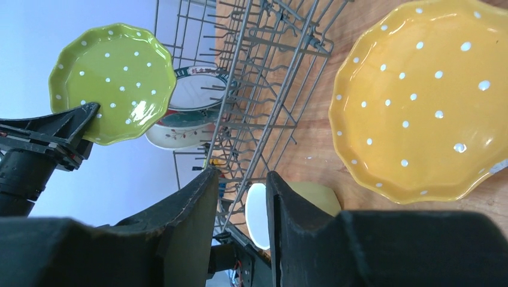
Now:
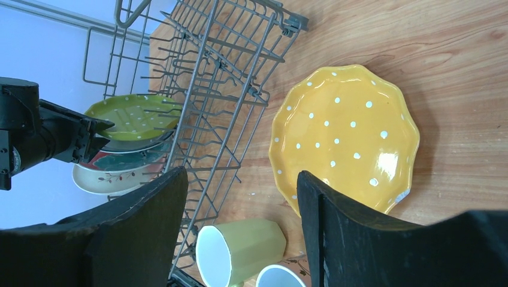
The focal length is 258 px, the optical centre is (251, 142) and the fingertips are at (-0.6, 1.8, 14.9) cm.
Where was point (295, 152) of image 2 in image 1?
[360, 111]
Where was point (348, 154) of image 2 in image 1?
[428, 113]
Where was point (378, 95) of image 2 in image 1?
[483, 32]
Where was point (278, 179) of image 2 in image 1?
[338, 141]
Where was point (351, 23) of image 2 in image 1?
out of view
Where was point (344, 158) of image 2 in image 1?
[421, 118]
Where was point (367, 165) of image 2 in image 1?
[453, 127]
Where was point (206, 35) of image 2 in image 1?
out of view
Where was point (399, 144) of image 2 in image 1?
[504, 99]
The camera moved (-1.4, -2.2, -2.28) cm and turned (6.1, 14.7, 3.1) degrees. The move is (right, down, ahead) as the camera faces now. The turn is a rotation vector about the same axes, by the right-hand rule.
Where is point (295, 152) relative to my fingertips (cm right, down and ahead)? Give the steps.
Same point in image 1: (360, 111)
Lens distortion: small
Corrected for the turn = (360, 111) rotated by (-6.1, -14.7, -3.1) degrees = (287, 136)
Disparity in y = 136 - 152 = -16 px
Pixels from centre = 136 - 142 = -6 px
Depth = (focal length * move down - pixels from centre * move ahead) / disparity = (258 * (-2.2) - (-6) * (-2.28)) / (-16) = (-567.6 - 13.68) / (-16) = -581.28 / (-16) = 36.3 cm
Right of the camera = (x - centre x) * depth / focal length = (295 - 251) * 36.3 / 258 = 6.2 cm
Down from the camera = (y - centre y) * depth / focal length = (152 - 142) * 36.3 / 258 = 1.4 cm
From the fingertips = (right, down, depth) - fingertips = (6.2, 1.4, 36.3) - (-0.6, 1.8, 14.9) = (6.8, -0.4, 21.4) cm
Between the fingers? no
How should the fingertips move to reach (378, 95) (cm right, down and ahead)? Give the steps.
Same point in image 1: (483, 32)
Lens distortion: small
Corrected for the turn = (483, 32) rotated by (-6.1, -14.7, -3.1) degrees = (374, 69)
Disparity in y = 69 - 95 = -26 px
Pixels from centre = 69 - 142 = -73 px
Depth = (focal length * move down - pixels from centre * move ahead) / disparity = (258 * (-2.2) - (-73) * (-2.28)) / (-26) = (-567.6 - 166.44) / (-26) = -734.04 / (-26) = 28.2 cm
Right of the camera: about 14.1 cm
Down from the camera: about -5.2 cm
From the fingertips = (right, down, depth) - fingertips = (14.1, -5.2, 28.2) - (-0.6, 1.8, 14.9) = (14.7, -7.0, 13.3) cm
Between the fingers? no
